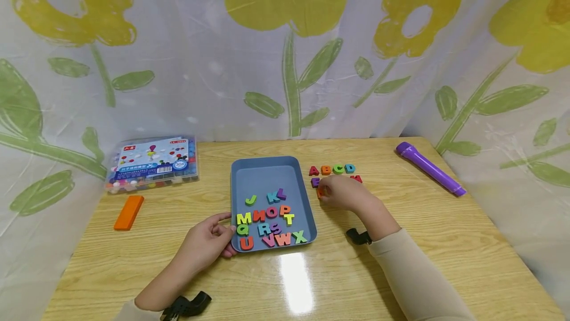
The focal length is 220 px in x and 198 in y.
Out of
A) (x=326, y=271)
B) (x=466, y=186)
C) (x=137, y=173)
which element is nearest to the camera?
(x=326, y=271)

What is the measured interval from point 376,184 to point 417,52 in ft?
1.253

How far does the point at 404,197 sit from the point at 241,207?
451mm

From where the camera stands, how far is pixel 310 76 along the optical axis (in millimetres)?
519

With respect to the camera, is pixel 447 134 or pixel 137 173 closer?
pixel 137 173

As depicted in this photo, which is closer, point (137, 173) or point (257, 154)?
point (137, 173)

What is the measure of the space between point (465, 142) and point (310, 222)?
541 millimetres

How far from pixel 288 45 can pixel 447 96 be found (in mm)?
557

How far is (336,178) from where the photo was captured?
0.522 m

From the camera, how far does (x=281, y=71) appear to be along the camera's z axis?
1.577 feet

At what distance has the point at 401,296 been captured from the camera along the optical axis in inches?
15.45

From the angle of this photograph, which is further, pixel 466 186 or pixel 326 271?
pixel 466 186

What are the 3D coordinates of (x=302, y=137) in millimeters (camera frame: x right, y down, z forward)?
(37, -90, 737)

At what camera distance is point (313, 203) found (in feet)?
1.917

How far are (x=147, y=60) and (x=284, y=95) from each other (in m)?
0.293

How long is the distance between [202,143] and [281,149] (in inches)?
9.94

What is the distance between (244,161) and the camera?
0.629 meters

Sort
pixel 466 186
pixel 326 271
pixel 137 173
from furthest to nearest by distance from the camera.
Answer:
pixel 466 186
pixel 137 173
pixel 326 271

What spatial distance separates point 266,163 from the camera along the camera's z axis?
0.630m

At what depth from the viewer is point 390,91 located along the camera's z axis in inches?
23.52

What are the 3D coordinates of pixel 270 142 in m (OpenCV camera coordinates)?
(-0.072, -0.067, 0.720)

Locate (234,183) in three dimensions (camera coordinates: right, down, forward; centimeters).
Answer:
(-15.9, 6.8, 59.8)

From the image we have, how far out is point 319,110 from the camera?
634 millimetres
